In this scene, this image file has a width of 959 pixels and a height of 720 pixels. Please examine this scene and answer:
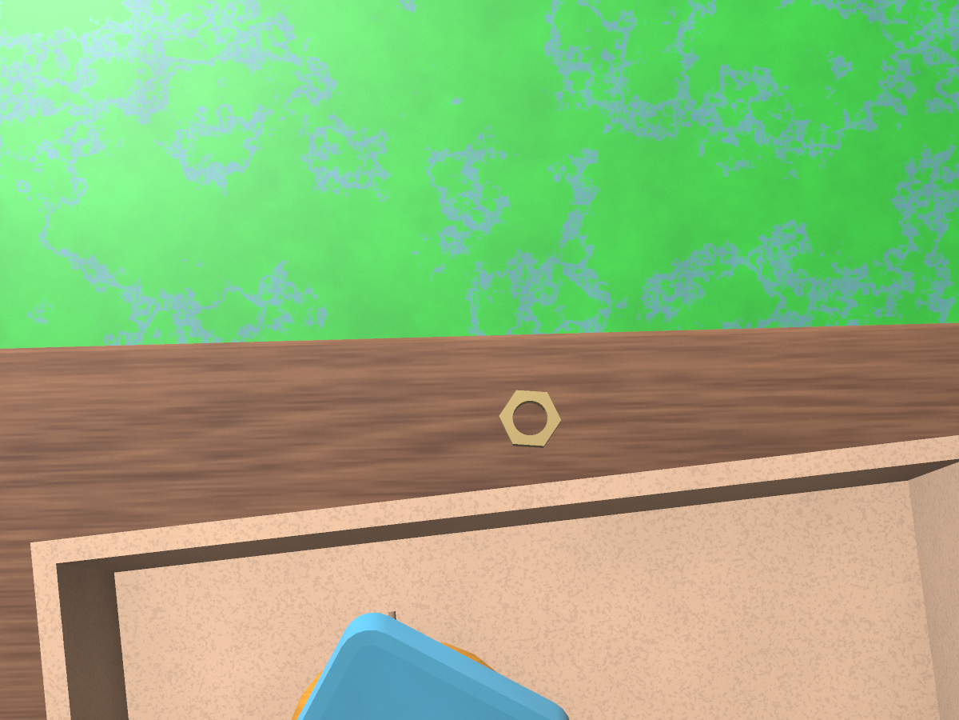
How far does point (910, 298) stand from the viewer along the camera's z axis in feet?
5.213

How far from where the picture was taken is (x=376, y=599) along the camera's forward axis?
2.861ft

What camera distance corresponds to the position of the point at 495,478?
87.9cm

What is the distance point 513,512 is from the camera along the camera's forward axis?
2.529 ft

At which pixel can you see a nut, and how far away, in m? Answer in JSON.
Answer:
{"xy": [535, 399], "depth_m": 0.872}

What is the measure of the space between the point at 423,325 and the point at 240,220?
0.453 feet

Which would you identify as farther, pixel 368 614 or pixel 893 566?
pixel 893 566

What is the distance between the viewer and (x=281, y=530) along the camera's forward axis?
2.487ft

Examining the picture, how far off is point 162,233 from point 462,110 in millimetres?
212

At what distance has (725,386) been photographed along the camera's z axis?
0.883 metres

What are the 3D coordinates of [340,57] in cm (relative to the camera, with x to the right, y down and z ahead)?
(-9.1, -19.9, 160.9)

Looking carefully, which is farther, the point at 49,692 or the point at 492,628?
the point at 492,628

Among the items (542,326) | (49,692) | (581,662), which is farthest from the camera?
(542,326)

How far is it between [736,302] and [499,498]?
2.788ft

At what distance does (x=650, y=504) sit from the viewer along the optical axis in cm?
82.6

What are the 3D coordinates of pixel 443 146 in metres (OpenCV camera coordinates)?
(-0.024, -0.139, 1.602)

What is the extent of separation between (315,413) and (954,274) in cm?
80.1

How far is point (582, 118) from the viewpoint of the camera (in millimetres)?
1603
